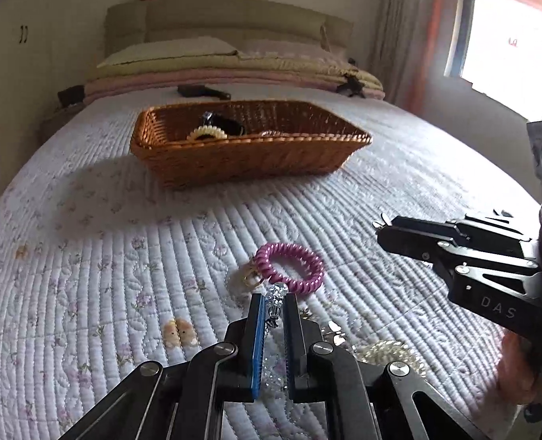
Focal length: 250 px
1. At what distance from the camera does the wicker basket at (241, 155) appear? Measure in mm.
241 millimetres
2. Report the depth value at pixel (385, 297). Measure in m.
0.17 metres
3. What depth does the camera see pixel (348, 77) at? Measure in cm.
118 centimetres
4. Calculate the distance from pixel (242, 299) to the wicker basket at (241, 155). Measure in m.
0.14 metres
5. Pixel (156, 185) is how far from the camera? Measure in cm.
26 centimetres
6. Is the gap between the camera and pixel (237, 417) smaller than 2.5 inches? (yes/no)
no
